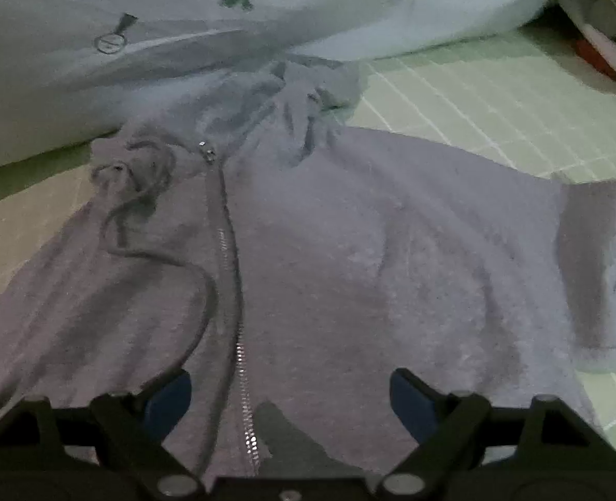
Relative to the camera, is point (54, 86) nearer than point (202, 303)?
No

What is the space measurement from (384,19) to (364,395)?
0.353 m

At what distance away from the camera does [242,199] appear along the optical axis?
26.7cm

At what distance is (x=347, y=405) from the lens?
18.0cm

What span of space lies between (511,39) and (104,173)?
0.543 meters

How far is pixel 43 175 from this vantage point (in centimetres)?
36.9

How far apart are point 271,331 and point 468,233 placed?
0.140m

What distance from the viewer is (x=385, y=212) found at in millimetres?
255

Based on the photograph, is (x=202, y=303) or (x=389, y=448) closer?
(x=389, y=448)

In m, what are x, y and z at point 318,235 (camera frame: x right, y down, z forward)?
(0.007, -0.010, 0.247)

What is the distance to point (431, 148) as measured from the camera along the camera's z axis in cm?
29.5

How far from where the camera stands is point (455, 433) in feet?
0.228

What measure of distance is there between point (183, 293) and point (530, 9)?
0.546 m

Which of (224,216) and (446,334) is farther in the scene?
(224,216)

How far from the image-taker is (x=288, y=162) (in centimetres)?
27.9

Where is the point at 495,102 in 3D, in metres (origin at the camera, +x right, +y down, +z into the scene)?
(0.189, -0.151, 0.336)

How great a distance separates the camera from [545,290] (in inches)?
8.03

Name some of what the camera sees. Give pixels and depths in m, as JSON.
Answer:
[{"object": "grey zip-up hoodie", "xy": [338, 262], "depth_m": 0.234}, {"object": "green checked bed sheet", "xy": [519, 91], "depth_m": 0.349}]
